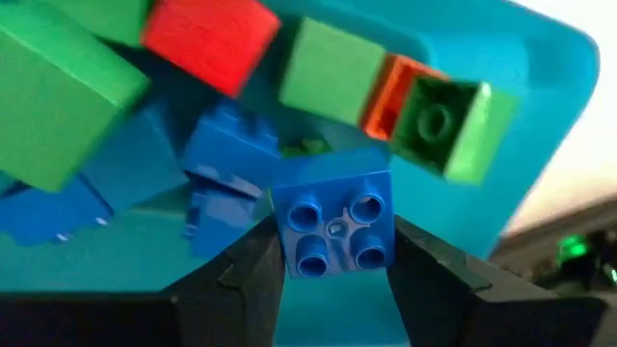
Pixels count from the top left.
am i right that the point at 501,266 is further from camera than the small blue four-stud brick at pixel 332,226 yes
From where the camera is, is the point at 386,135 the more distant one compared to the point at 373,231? yes
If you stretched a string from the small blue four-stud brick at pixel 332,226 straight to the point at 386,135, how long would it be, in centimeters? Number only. 5.8
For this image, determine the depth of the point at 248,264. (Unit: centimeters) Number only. 6.8
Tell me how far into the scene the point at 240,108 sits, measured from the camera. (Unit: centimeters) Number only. 11.9
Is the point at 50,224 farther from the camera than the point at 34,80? yes
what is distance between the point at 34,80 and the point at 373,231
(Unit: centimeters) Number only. 8.6
